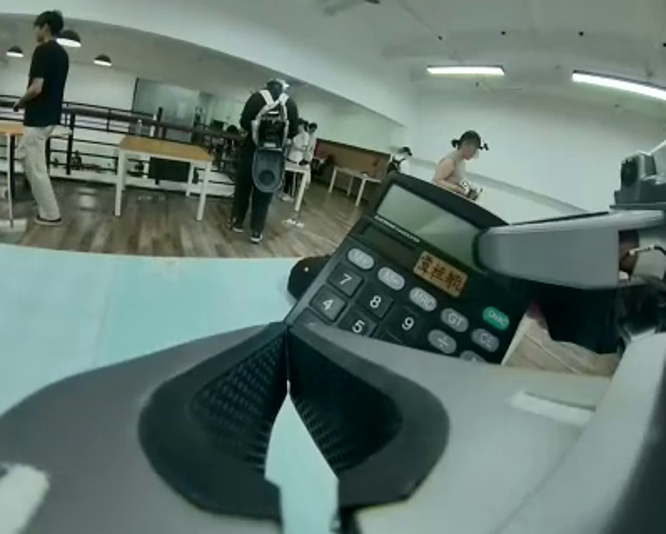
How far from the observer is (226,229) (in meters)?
2.59

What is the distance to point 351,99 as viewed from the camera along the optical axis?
392.7cm

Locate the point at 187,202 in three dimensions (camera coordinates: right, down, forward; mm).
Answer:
(-1886, -777, 2854)

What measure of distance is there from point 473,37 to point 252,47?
330.7cm

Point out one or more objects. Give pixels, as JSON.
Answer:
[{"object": "calculator", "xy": [414, 289]}]

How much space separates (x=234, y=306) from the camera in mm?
563

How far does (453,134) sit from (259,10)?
4.17 m

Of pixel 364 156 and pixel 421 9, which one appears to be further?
pixel 364 156

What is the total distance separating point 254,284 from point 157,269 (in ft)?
0.84

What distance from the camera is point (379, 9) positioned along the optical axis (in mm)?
2493

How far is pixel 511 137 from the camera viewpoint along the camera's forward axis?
3726 mm

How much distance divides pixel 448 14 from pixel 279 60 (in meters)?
2.55

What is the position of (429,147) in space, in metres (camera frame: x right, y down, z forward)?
(2.131, -2.407, 4.857)

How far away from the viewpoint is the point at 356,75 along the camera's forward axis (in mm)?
3712

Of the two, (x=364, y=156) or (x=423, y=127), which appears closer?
(x=423, y=127)

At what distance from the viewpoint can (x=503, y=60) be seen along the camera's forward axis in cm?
284.5

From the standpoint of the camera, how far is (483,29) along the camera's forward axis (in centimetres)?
230.2

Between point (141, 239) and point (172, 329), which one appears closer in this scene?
point (172, 329)
